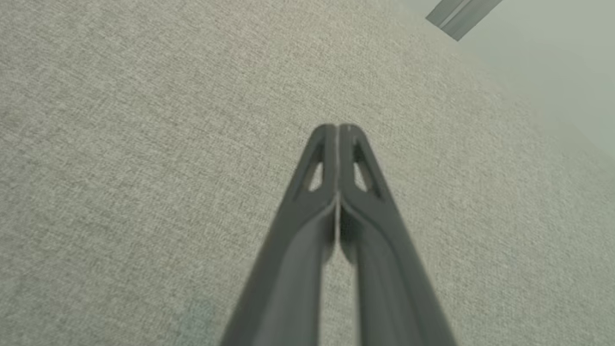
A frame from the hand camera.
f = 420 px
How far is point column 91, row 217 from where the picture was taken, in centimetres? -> That's 16.3 cm.
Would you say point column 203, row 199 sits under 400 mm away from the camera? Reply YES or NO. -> YES
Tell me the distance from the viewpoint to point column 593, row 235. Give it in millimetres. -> It's roughly 341 mm from the lens.
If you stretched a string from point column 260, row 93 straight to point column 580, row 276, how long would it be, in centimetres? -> Around 25.8 cm, point to point.
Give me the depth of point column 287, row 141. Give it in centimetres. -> The depth is 22.3 cm.
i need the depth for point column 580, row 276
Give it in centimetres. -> I'd say 29.8 cm.
